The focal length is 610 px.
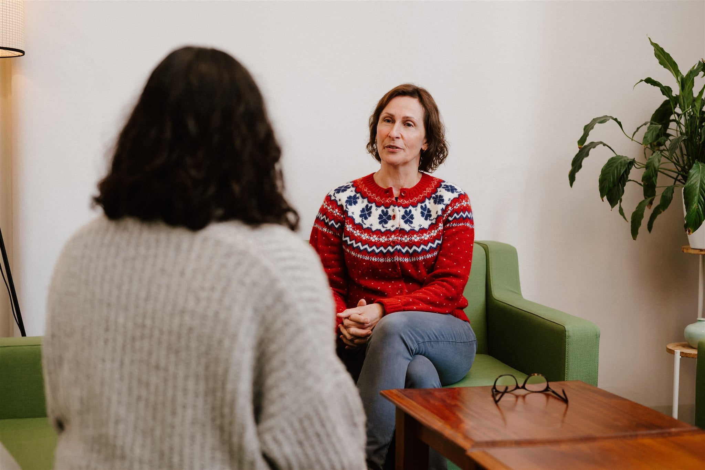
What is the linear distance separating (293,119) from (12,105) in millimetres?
1023

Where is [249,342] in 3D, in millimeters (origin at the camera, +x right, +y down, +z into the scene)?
(-123, 127, 723)

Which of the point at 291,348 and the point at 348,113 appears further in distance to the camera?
the point at 348,113

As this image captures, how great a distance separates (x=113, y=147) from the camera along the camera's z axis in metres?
0.81

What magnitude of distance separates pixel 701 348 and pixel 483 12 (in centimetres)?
159

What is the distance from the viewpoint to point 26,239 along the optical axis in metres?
2.21

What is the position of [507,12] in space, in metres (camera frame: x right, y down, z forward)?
(0.67, -0.96, 2.64)

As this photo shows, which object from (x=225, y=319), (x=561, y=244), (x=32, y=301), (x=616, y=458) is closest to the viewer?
(x=225, y=319)

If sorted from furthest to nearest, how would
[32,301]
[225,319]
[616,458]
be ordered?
[32,301]
[616,458]
[225,319]

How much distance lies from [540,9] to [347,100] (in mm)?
976

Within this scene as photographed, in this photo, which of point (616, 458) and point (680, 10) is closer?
point (616, 458)

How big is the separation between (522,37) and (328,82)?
0.90 meters

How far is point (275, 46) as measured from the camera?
2.41 meters

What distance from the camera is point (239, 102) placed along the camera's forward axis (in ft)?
2.54

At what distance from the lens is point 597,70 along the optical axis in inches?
109

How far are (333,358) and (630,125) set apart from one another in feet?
8.28

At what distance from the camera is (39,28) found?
7.13 feet

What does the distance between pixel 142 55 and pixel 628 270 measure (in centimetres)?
233

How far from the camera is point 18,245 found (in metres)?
2.21

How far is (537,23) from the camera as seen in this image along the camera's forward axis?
2.68 meters

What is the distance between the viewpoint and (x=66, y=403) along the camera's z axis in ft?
2.66

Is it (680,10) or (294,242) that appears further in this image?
(680,10)

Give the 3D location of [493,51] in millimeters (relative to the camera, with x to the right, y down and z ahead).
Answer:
(614, -797, 2645)
